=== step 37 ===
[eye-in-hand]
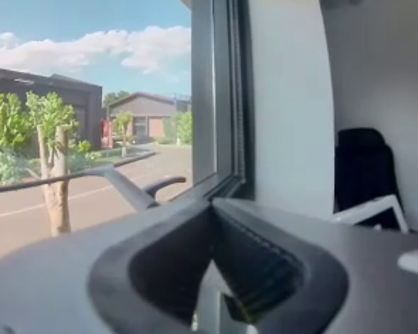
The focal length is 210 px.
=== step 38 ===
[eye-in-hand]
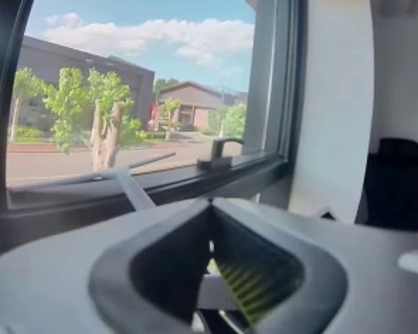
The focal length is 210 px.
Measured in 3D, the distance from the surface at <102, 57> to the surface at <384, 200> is 65 inches.
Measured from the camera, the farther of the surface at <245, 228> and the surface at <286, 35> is the surface at <286, 35>.
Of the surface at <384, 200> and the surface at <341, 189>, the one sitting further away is the surface at <384, 200>.
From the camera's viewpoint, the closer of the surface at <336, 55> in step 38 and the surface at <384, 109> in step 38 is the surface at <336, 55> in step 38.
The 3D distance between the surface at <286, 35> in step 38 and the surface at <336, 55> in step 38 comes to 8 inches.
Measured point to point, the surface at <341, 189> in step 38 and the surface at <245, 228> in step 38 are 30 inches apart.
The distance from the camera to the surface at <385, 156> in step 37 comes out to 49 inches.
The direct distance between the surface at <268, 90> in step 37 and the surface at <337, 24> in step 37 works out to 48 inches.
